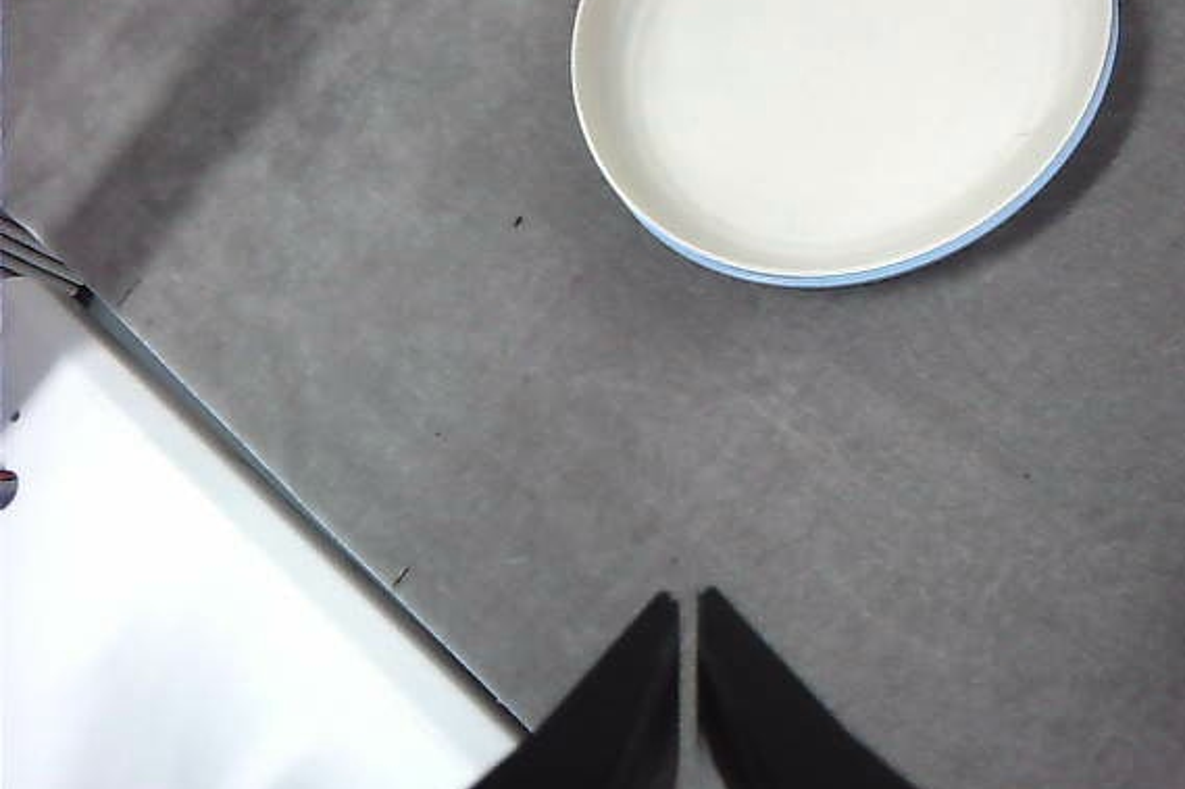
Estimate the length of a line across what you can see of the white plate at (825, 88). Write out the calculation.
Actual size ≈ 19.9 cm
Edge pixels: (575, 92), (1102, 92)
Apparent size = 1102 - 575 = 527 px
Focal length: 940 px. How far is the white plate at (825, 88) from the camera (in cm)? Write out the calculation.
Depth = focal length * actual size / apparent size = 940 * 19.9 / 527 = 35.5 cm
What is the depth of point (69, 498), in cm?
43.2
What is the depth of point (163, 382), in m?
0.443
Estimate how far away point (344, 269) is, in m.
0.430
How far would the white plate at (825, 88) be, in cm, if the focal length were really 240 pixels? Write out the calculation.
Depth = focal length * actual size / apparent size = 240 * 19.9 / 527 = 9.1 cm
